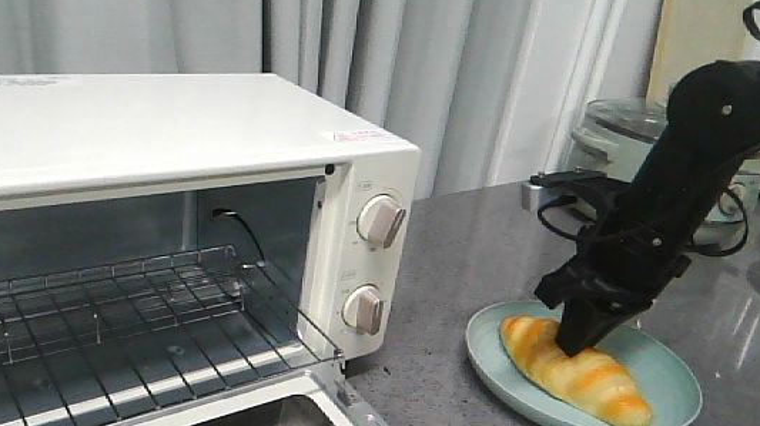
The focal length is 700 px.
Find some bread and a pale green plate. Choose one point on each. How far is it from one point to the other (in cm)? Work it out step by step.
Bread: pixel (592, 382), depth: about 57.9 cm
Pale green plate: pixel (670, 389), depth: about 62.7 cm
Offset across the image: about 8.7 cm
Depth offset = 62.7 - 57.9 = 4.8 cm
Straight-line distance = sqrt(offset across the image^2 + depth offset^2) = sqrt(8.7^2 + 4.8^2) = 9.9 cm
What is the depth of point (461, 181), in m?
1.012
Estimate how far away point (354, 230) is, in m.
0.491
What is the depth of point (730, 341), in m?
0.725
